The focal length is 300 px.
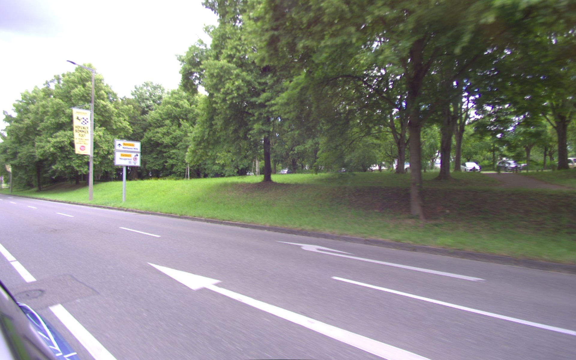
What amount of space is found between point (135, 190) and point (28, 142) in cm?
3515

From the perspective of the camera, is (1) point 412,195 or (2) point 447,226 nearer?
(2) point 447,226

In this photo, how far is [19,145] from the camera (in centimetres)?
4662

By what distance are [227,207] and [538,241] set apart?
11.5 m

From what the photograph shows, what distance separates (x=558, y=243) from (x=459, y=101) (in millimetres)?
4436

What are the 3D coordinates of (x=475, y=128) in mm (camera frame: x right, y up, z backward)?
(6814, 1743, -10657)

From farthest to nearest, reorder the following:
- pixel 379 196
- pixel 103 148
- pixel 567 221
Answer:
pixel 103 148, pixel 379 196, pixel 567 221

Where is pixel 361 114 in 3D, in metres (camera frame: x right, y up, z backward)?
(3.66, 2.97, -14.14)

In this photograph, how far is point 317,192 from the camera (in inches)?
591

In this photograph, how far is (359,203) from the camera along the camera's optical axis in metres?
12.4

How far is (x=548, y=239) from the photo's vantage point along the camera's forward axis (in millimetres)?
6591

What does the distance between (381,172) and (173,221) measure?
809 inches

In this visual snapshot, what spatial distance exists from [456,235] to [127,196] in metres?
23.9

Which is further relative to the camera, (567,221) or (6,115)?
(6,115)

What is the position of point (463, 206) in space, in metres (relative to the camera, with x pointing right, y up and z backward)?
(6.10, -0.91, -10.16)

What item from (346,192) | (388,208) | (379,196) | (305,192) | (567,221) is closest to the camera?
(567,221)

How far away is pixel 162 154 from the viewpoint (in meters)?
53.3

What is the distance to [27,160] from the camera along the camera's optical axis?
46231 mm

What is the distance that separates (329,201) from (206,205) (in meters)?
6.50

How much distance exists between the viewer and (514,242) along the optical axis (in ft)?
21.6

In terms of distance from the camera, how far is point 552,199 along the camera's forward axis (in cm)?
918

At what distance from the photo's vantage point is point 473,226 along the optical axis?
850cm
